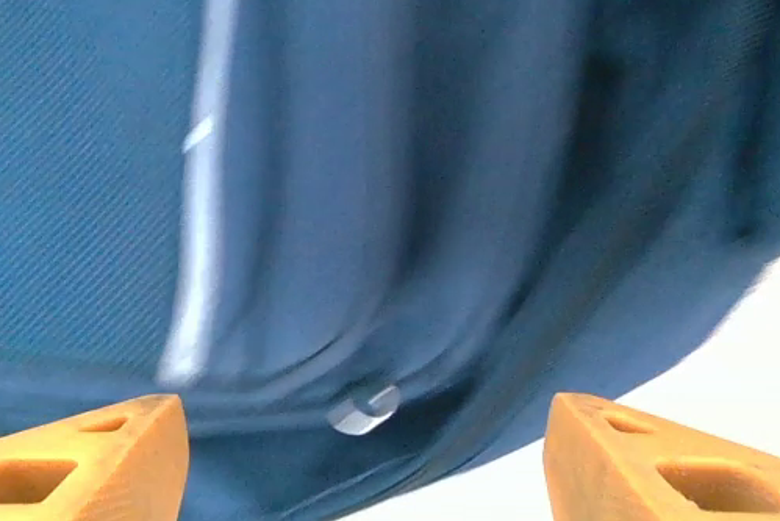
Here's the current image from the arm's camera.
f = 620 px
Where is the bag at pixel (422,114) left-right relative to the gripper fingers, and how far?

12 mm to the right.

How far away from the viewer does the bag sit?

Around 136 mm.

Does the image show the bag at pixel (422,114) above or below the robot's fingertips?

Above.

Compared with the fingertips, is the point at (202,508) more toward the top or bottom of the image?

Bottom.

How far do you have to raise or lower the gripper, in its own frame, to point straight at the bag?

28 mm up.

